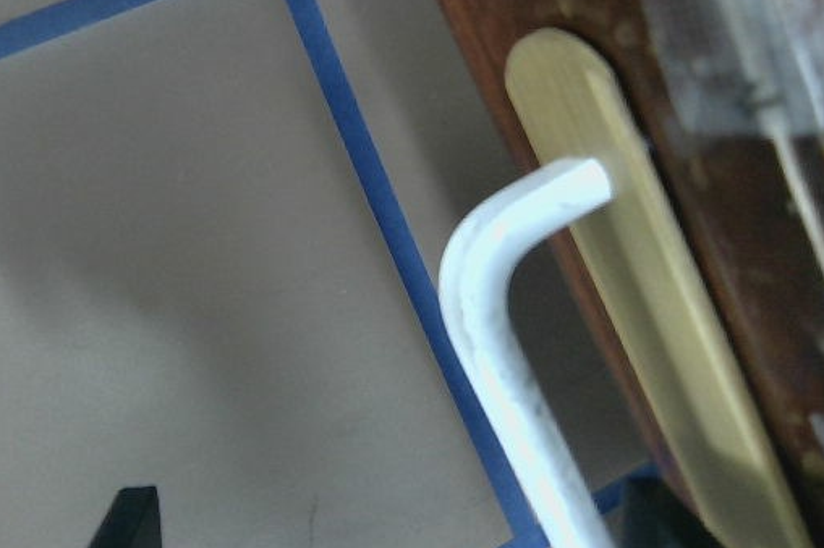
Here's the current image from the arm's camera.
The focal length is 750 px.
Prompt: In the image seen by the wrist camera, must the arm shift upward or downward to aim at the white bent handle located at [535, 207]?
Response: Shift up.

Prompt: Give the horizontal offset in the image from the fingertips to the white bent handle located at [535, 207]. [inches] No need to be exact.
Response: Looks like 1 inch to the right.

